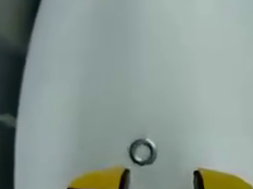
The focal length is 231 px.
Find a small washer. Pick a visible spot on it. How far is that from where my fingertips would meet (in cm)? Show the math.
Where the fingertips would meet: at (157, 177), depth ≈ 12.5 cm
Small washer: at (144, 152), depth ≈ 15.3 cm
Forward = object depth − fingertip depth = 15.3 − 12.5 = 2.8 cm
Right of the fingertips ≈ -0.9 cm
Down from the fingertips ≈ -0.6 cm
Distance = √(forward² + right² + down²) = √(2.8² + (-0.9)² + (-0.6)²) = 3.0 cm
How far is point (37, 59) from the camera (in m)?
0.184
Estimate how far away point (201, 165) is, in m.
0.148
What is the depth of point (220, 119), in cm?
15.8
